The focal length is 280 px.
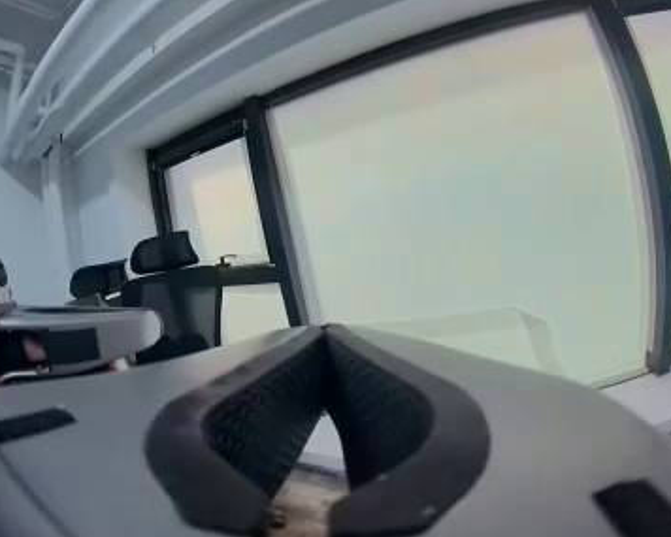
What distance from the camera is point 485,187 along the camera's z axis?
1.06 m

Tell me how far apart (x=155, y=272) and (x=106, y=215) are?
76.4cm

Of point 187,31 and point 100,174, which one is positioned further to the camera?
point 100,174

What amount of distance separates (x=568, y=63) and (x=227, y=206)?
1.83 metres

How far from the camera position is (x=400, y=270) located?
129.2 cm

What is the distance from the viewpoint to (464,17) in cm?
80.1

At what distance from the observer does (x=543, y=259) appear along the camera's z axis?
1.06 meters

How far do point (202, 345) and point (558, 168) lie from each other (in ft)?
5.48

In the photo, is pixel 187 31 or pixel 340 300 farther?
pixel 340 300

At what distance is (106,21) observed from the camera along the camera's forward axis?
0.59 metres

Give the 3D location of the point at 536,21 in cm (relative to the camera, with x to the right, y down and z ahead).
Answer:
(88.6, -96.5, 75.3)

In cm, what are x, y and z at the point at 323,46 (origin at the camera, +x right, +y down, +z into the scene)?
(-4.3, -85.3, 87.5)

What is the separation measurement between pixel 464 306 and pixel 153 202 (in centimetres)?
191.7

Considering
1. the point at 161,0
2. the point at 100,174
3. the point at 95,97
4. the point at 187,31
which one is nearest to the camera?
the point at 161,0

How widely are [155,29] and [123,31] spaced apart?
0.14m

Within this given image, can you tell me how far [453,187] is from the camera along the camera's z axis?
3.637 ft

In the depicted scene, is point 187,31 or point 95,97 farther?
point 95,97

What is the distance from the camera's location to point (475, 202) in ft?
3.59

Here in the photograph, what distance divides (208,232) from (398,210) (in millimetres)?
1137

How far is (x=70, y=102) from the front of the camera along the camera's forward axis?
984mm

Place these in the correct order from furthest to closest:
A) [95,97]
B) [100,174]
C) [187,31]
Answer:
[100,174] → [95,97] → [187,31]

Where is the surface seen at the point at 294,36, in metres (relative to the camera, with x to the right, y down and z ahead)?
(-0.151, -0.852, 0.817)

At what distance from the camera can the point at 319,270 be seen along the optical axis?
4.735 ft
